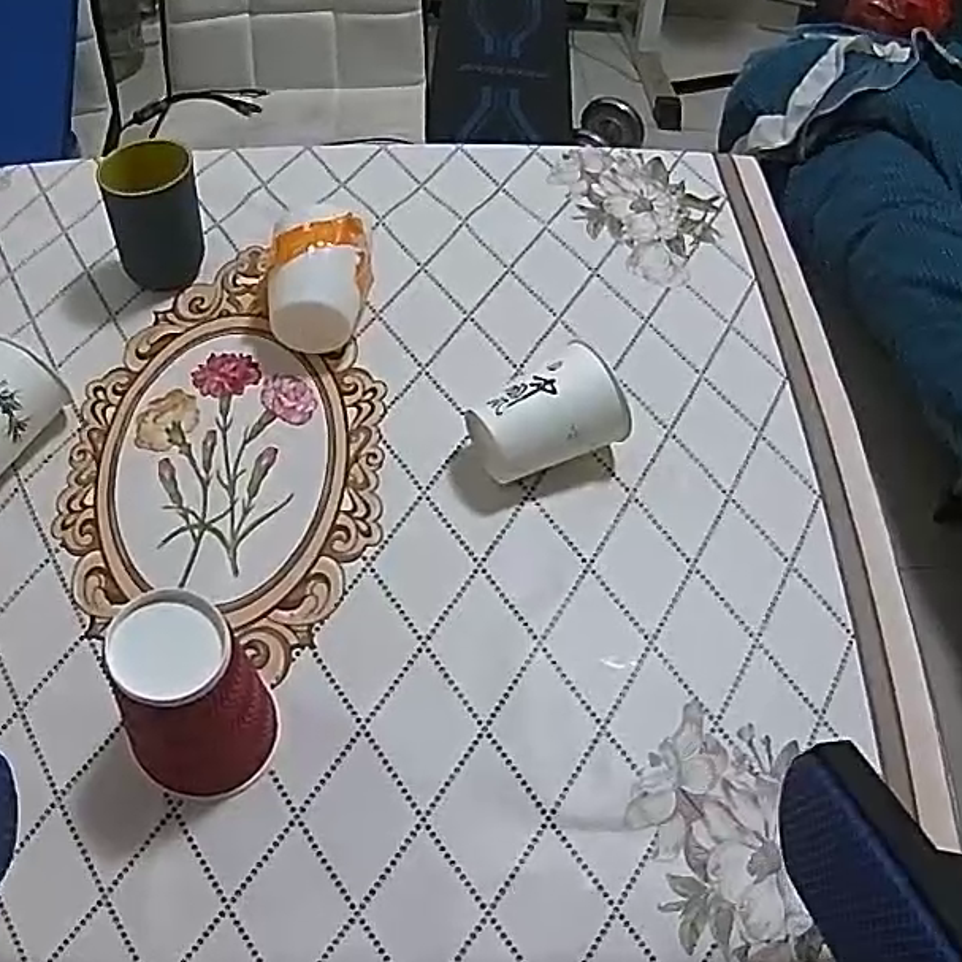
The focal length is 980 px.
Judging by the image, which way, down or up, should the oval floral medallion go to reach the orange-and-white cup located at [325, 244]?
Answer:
Up
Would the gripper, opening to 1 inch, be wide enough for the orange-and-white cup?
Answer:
No
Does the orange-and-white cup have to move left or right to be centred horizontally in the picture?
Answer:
Right
